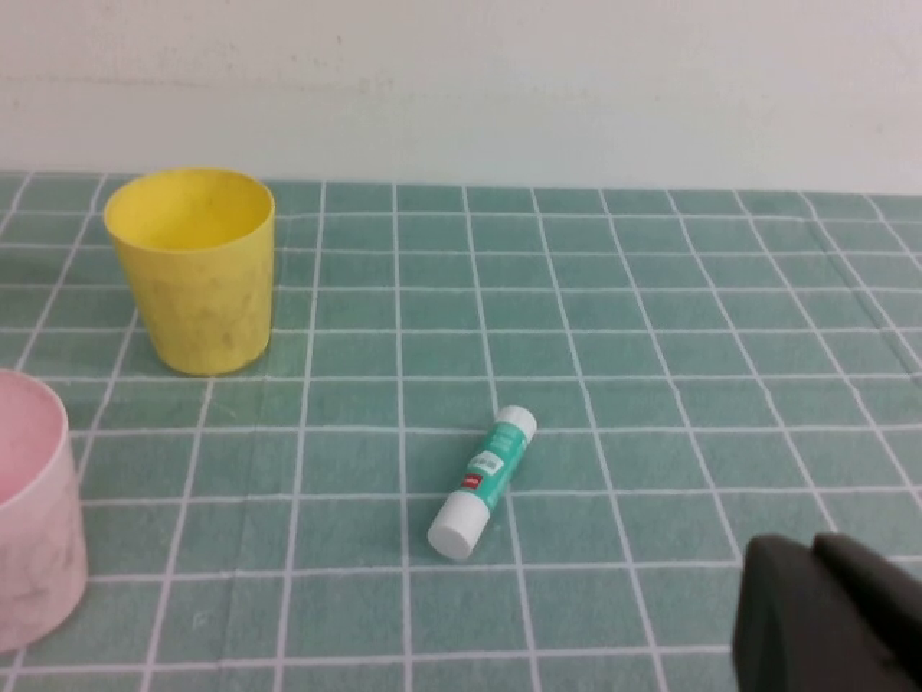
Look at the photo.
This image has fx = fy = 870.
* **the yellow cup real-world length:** 10.8 centimeters
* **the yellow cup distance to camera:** 41.5 centimeters
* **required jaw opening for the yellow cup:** 7.1 centimeters
